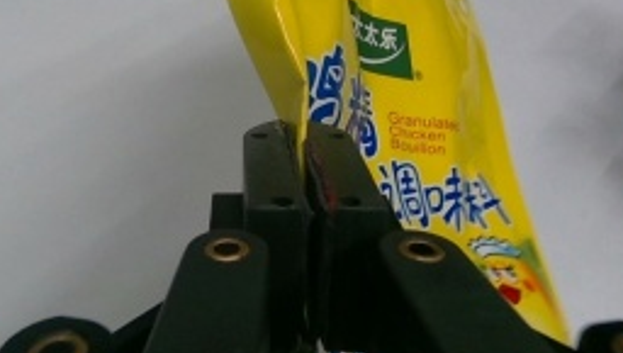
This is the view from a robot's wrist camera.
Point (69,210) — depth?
167mm
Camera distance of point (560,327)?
192mm
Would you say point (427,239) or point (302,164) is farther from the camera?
point (302,164)
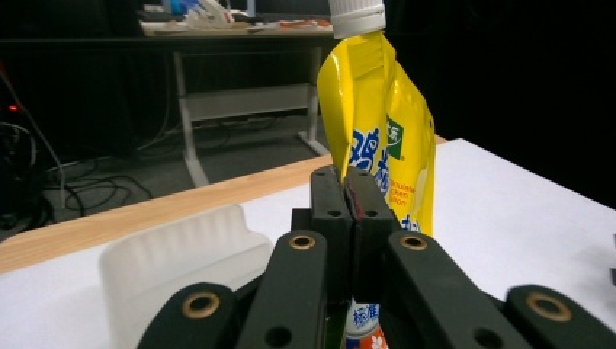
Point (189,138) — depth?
1554mm
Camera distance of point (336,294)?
83mm
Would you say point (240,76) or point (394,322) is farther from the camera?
point (240,76)
